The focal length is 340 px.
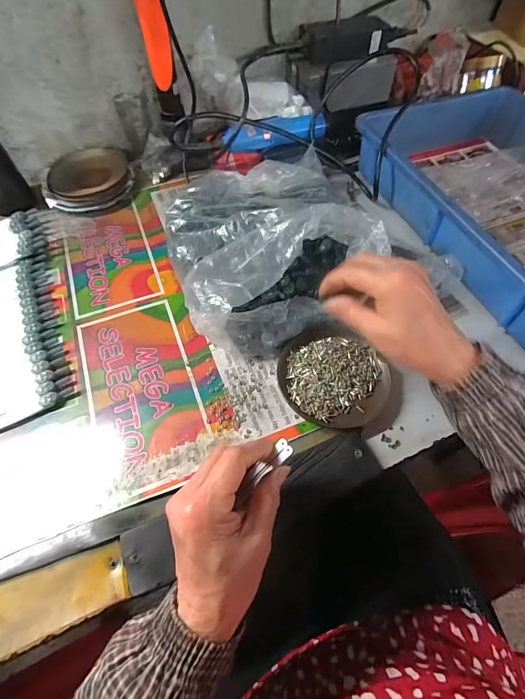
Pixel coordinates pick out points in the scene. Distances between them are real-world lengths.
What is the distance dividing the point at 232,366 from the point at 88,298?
210mm

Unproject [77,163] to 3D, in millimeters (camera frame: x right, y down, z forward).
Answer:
(-288, -290, 560)

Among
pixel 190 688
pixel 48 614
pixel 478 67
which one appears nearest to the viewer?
pixel 190 688

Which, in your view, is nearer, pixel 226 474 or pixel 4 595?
pixel 226 474

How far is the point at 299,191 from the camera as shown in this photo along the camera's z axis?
1.585 feet

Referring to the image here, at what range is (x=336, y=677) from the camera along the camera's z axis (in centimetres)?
27.0

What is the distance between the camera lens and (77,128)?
1.808 ft

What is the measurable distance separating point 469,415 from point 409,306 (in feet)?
0.323

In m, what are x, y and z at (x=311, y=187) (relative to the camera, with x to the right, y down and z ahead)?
(0.072, -0.230, 0.495)

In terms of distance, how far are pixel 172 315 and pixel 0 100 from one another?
1.300ft

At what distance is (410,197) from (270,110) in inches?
10.73

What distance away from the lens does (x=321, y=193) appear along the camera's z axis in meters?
0.491

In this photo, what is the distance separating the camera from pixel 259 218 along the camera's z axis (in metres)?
0.422

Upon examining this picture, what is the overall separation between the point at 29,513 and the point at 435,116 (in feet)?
2.518

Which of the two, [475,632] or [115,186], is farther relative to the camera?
[115,186]

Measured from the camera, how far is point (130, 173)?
1.814ft

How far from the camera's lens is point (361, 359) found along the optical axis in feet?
1.188

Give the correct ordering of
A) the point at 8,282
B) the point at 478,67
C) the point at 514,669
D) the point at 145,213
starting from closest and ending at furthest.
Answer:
the point at 514,669
the point at 8,282
the point at 145,213
the point at 478,67

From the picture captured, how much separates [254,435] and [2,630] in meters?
0.238

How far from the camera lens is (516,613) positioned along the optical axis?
743mm

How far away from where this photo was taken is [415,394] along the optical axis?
35.0cm

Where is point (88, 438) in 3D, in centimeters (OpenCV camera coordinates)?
(-16.8, 8.7, 33.6)

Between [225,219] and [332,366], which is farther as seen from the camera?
[225,219]
